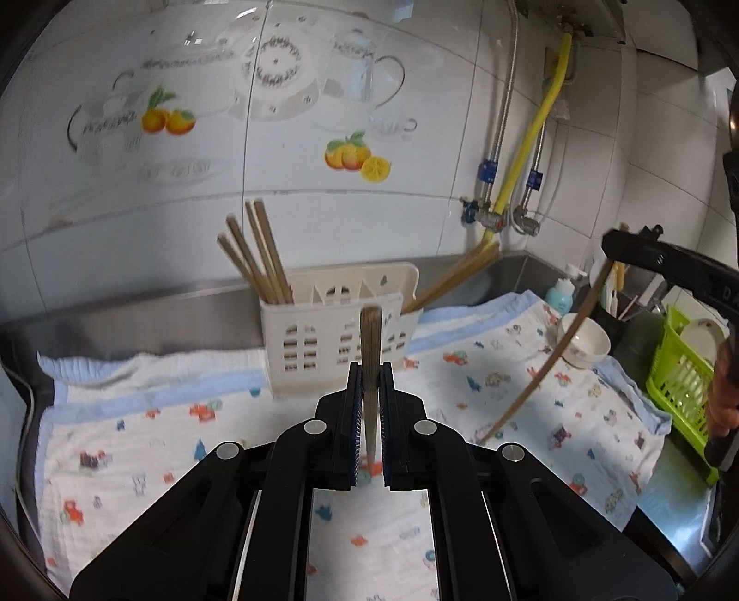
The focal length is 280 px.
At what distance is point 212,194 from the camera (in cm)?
27.5

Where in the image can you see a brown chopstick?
(370, 333)

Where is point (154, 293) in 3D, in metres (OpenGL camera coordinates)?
(-0.273, 0.007, -0.281)

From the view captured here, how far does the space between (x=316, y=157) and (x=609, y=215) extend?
0.61m

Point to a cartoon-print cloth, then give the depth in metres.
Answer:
(162,416), 0.254 metres

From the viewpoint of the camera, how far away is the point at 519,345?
0.49 meters

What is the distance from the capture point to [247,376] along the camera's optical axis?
0.34 meters

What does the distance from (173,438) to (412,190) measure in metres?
0.47

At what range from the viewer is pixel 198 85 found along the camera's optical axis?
0.20m

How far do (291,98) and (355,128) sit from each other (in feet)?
0.30

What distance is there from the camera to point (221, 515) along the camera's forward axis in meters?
0.04

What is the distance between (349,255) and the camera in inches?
16.39

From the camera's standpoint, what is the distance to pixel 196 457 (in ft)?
0.75

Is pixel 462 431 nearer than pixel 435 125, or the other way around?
pixel 462 431

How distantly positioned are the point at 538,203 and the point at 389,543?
72.7 centimetres

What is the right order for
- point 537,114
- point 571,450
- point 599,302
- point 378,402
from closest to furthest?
point 378,402 → point 571,450 → point 537,114 → point 599,302

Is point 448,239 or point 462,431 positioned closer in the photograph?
point 462,431

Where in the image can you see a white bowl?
[584, 342]

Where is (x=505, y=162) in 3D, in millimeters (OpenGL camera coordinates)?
(262, 268, -467)

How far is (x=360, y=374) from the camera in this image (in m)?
0.12

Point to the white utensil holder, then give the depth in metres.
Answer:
[342, 333], 0.304 metres
